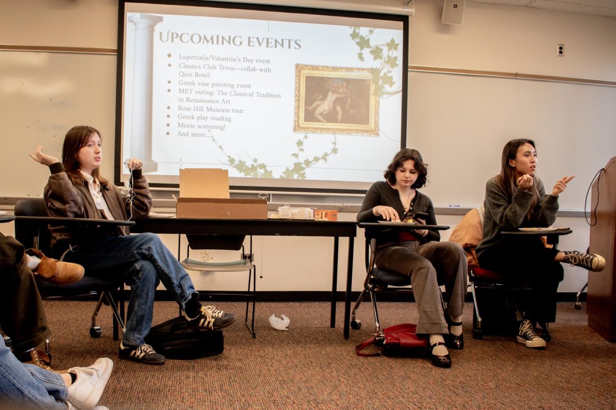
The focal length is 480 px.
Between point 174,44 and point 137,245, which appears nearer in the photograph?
point 137,245

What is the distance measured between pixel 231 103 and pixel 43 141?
1.56 meters

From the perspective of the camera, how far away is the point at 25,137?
392 cm

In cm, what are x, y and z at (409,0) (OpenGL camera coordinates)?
(89, 178, -418)

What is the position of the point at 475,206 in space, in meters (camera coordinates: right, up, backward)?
(1.52, -0.02, -4.38)

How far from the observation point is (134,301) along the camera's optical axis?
2.33 m

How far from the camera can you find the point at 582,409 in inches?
73.7

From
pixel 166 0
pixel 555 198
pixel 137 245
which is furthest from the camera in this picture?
pixel 166 0

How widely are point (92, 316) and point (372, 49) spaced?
3.06 metres

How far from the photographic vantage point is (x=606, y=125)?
180 inches

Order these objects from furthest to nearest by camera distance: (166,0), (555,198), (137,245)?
(166,0) → (555,198) → (137,245)

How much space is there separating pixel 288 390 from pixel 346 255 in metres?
2.32

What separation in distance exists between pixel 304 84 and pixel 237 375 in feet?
8.87

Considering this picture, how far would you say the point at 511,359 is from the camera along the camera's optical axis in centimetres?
255

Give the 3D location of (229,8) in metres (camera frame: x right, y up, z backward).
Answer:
(-0.66, 1.66, -4.05)

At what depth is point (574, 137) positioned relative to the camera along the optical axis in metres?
4.52

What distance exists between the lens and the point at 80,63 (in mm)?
3955

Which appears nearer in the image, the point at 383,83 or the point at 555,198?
the point at 555,198

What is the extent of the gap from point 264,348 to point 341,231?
0.79 metres

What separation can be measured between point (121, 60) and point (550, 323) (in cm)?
390

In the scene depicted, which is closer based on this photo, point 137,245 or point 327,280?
point 137,245

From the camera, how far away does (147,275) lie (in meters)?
2.36

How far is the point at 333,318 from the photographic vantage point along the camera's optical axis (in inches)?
126
